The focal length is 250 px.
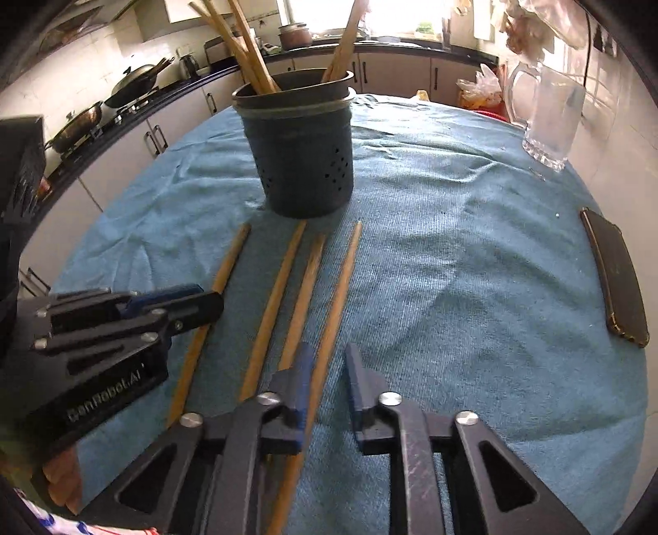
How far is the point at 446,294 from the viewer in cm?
14.1

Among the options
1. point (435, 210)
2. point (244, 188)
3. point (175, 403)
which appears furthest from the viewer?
point (244, 188)

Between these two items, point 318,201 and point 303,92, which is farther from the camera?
point 318,201

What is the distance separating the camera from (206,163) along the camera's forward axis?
278 millimetres

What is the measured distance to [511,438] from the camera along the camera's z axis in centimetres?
8.8

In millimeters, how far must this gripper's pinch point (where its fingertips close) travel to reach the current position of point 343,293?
38

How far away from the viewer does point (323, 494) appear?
0.294ft

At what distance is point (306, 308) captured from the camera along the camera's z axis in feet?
0.473

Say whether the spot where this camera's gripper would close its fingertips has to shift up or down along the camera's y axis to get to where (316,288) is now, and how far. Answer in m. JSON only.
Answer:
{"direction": "up", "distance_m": 0.034}

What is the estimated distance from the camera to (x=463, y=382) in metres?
0.112

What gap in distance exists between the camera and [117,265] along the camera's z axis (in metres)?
0.195

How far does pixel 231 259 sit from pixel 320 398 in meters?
0.114

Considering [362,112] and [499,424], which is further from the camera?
[362,112]

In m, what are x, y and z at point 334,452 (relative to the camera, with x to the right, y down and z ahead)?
(0.005, 0.081, 0.102)

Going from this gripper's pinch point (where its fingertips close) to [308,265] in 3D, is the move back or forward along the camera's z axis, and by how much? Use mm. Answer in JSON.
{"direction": "forward", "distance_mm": 31}

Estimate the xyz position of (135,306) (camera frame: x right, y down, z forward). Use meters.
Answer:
(-0.105, 0.012, 0.111)

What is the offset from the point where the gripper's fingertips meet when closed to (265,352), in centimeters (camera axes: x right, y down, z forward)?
(-3.4, 0.1, 0.4)

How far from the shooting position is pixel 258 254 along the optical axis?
0.579 feet

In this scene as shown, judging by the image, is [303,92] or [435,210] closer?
[303,92]

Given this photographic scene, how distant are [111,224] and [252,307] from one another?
27.4 centimetres

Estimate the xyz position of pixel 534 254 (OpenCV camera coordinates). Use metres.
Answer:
(0.167, -0.024, 0.148)

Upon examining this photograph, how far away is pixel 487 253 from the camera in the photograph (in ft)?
0.504

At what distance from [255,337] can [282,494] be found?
9.0cm

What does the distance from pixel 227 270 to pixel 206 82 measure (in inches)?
54.83

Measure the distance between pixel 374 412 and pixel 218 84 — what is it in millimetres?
1582

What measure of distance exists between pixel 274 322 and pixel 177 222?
6.25 inches

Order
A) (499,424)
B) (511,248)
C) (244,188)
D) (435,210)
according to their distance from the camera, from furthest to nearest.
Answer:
1. (244,188)
2. (435,210)
3. (511,248)
4. (499,424)
